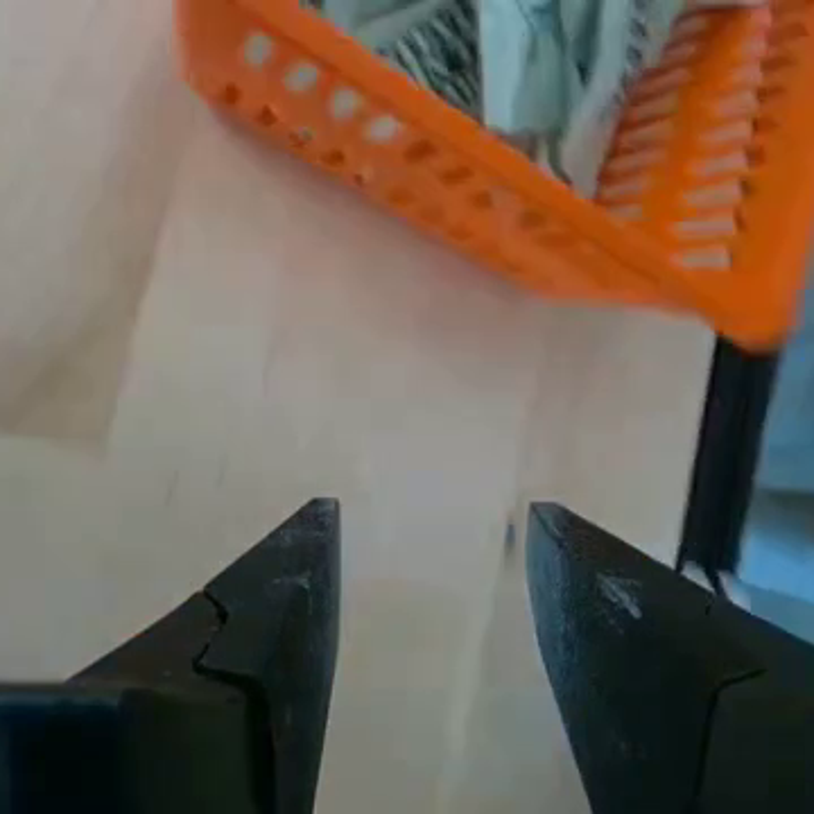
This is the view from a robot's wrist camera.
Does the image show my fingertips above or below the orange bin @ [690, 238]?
below

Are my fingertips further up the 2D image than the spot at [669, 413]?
no

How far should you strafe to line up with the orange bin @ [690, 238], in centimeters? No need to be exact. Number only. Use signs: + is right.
5

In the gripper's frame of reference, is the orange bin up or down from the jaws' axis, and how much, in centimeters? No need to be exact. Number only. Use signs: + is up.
4

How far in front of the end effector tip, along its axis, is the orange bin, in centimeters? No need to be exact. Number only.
4

